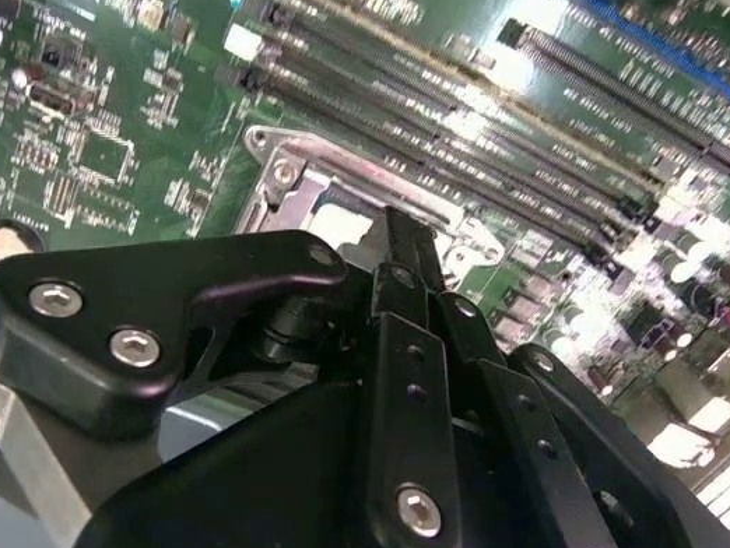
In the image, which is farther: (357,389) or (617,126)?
(617,126)

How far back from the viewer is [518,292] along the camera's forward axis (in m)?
0.218

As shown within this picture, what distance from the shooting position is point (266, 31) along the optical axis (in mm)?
165

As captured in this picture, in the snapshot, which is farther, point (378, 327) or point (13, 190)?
point (13, 190)

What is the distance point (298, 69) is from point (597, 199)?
0.375 feet

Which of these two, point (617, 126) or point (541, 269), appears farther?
point (541, 269)

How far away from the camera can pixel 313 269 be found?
4.19 inches

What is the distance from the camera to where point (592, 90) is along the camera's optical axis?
0.580 feet

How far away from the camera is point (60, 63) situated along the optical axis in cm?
17.3

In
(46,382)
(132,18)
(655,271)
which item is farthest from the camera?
(655,271)

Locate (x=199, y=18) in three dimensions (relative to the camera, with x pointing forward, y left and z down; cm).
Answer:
(17.1, 5.2, -8.0)

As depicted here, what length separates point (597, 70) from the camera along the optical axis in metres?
0.172

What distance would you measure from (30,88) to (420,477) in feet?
0.552

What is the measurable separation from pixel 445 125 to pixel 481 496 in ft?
0.446

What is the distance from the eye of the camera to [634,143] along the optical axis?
7.61 inches

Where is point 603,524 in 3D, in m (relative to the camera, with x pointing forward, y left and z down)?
(0.074, -0.032, 0.034)

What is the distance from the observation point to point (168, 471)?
0.063 metres

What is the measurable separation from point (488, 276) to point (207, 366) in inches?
5.63

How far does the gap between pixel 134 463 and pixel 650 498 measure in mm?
81

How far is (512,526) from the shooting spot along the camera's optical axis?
7.6 cm

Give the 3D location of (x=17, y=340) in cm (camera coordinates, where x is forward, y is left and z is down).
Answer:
(6.5, 4.1, 0.8)

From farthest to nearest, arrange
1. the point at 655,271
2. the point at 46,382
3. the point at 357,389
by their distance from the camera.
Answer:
the point at 655,271 → the point at 357,389 → the point at 46,382

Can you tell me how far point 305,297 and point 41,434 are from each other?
0.166ft
